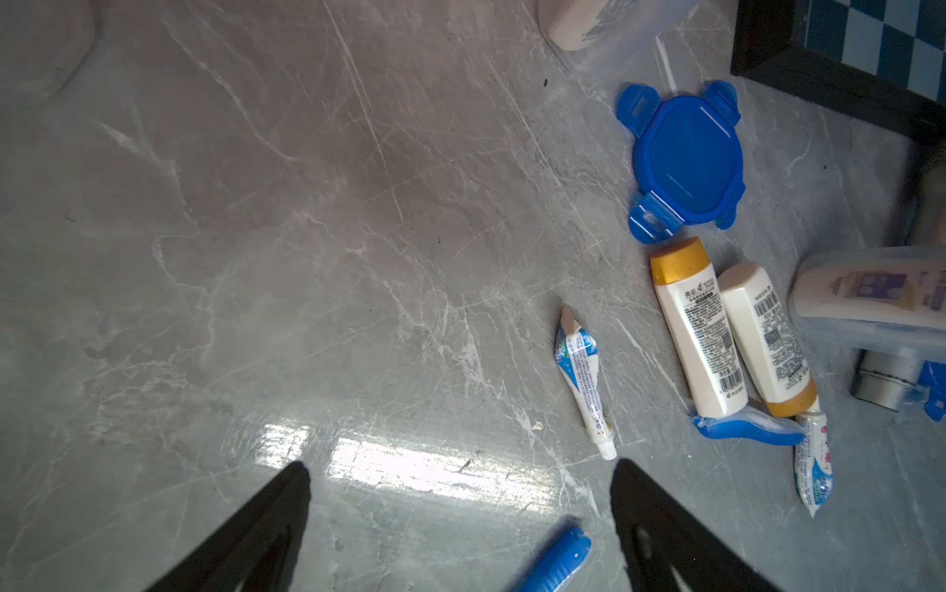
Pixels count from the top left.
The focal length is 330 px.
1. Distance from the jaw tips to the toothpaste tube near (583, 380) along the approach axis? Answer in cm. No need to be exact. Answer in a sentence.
Projected onto the approach axis, the distance from the fingertips to the toothpaste tube near (583, 380) comes to 10 cm.
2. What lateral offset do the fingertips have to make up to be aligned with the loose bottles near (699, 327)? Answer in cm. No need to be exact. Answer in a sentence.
The arm's lateral step to align the jaws with the loose bottles near (699, 327) is 16 cm to the right.
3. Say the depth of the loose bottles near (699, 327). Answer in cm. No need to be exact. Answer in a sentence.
The scene depth at the loose bottles near (699, 327) is 23 cm.
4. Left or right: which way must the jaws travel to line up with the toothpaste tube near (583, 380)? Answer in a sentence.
Relative to the end effector, the toothpaste tube near (583, 380) falls on the right.
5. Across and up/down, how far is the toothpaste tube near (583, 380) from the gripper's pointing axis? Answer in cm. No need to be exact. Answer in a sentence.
To line the gripper up with the toothpaste tube near (583, 380) in its own frame, it should move 8 cm to the right and 6 cm down.
